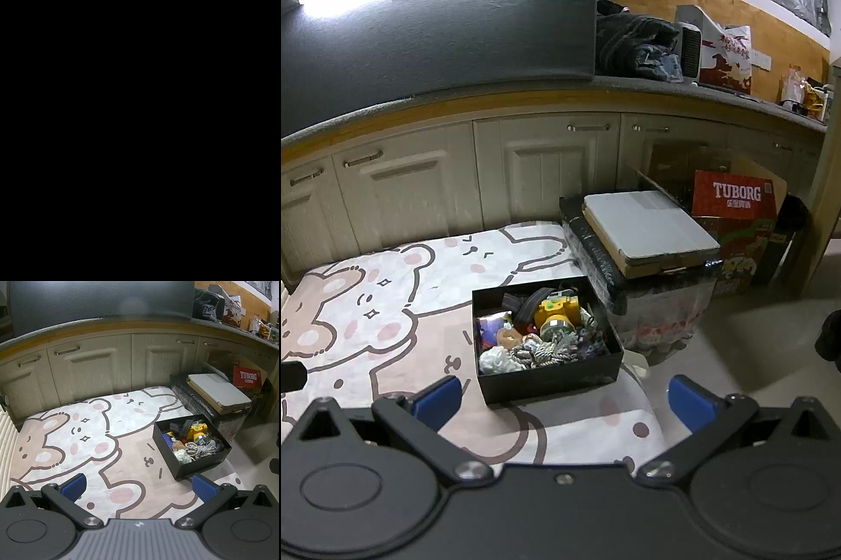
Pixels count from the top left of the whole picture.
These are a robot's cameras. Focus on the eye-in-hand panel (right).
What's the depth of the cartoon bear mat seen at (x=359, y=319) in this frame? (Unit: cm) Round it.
54 cm
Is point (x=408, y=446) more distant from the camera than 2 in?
yes
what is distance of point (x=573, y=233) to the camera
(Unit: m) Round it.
0.67 m
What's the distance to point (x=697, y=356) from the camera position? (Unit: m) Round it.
0.69 m
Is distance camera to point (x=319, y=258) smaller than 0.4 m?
no
